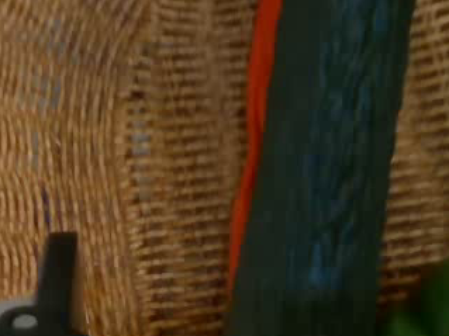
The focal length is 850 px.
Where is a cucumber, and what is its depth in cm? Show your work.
Pixel: (344, 96)
Edges: (274, 72), (402, 92)
Size in pixels = sqrt((402 - 274)^2 + (92 - 72)^2) = 130 px
Physical size ≈ 3.4 cm
Depth = focal length * physical size / size in pixels = 850 * 3.4 / 130 = 22.2 cm
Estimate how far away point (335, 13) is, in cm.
23.1
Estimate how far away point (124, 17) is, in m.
0.34
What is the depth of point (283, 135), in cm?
23.3
